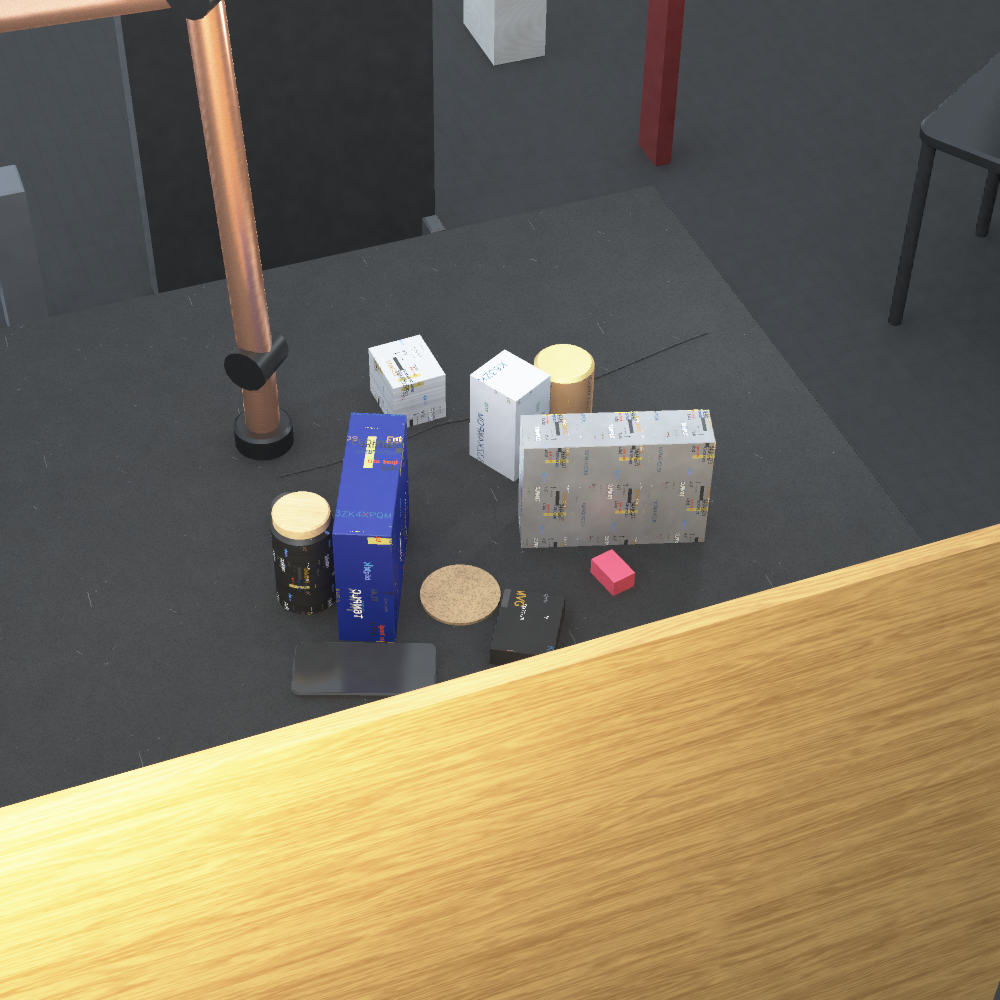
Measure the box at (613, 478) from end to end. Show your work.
Physical span ~ 22.0 cm
Opposite edges: (519, 481), (711, 475)
Span in pixels = sqrt((711 - 519)**2 + (481 - 475)**2) = 192 px
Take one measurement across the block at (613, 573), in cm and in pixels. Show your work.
Physical span ~ 5.1 cm
Opposite edges: (597, 557), (628, 588)
Span in pixels = sqrt((628 - 597)**2 + (588 - 557)**2) = 44 px
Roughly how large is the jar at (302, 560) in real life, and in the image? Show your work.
Physical span ~ 14.3 cm
Opposite edges: (301, 492), (304, 613)
Span in pixels = sqrt((304 - 301)**2 + (613 - 492)**2) = 121 px
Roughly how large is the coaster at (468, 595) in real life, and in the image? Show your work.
Physical span ~ 9.0 cm
Opposite edges: (420, 595), (499, 595)
Span in pixels = 499 - 420 = 79 px
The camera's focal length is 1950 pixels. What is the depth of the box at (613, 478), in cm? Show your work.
Depth = focal length * physical span / span in pixels = 1950 * 22.0 / 192 = 223.4 cm
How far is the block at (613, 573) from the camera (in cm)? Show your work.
Depth = focal length * physical span / span in pixels = 1950 * 5.1 / 44 = 226.0 cm
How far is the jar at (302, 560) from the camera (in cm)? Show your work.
Depth = focal length * physical span / span in pixels = 1950 * 14.3 / 121 = 230.5 cm
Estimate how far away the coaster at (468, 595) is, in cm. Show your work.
Depth = focal length * physical span / span in pixels = 1950 * 9.0 / 79 = 222.2 cm
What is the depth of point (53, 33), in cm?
471.7
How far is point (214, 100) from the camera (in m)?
2.061
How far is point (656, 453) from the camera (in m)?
2.200
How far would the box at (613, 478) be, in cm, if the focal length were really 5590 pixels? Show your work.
Depth = focal length * physical span / span in pixels = 5590 * 22.0 / 192 = 640.5 cm
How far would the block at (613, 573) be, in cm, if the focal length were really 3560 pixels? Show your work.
Depth = focal length * physical span / span in pixels = 3560 * 5.1 / 44 = 412.6 cm
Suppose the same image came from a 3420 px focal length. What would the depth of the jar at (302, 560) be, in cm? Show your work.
Depth = focal length * physical span / span in pixels = 3420 * 14.3 / 121 = 404.2 cm
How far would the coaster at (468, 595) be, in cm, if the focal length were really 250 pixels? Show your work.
Depth = focal length * physical span / span in pixels = 250 * 9.0 / 79 = 28.5 cm
